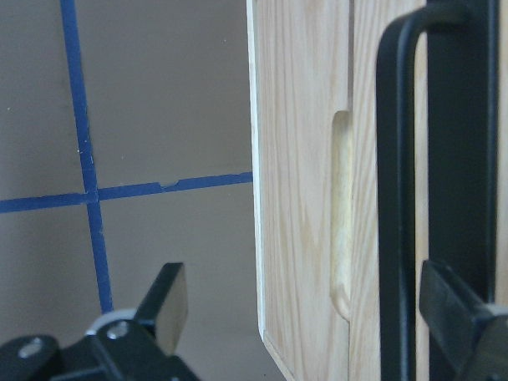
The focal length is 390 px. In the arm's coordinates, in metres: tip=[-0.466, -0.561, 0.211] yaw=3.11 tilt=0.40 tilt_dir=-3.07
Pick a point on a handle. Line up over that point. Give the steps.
Handle: at (439, 17)
Going straight down, the gripper lands at: (201, 187)
Error right in the picture ≈ 0.038 m
Error up in the picture ≈ 0.096 m
Picture right, in the arm's axes = (cos(yaw), sin(yaw)) = (cos(3.11), sin(3.11)) = (-1.000, 0.032)
Picture up, in the arm's axes = (-sin(yaw), cos(yaw)) = (-0.032, -1.000)
Move = error right · picture right + error up · picture up = 0.038 · (-1.000, 0.032) + 0.096 · (-0.032, -1.000) = (-0.041, -0.095) m
Goal = tip + move = (-0.466, -0.561) + (-0.041, -0.095) = (-0.507, -0.656) m
Distance to move = √((-0.041)² + (-0.095)²) = 0.103 m
Lined up before moving (within 0.02 m)? 0.103 ≥ 0.02, so no
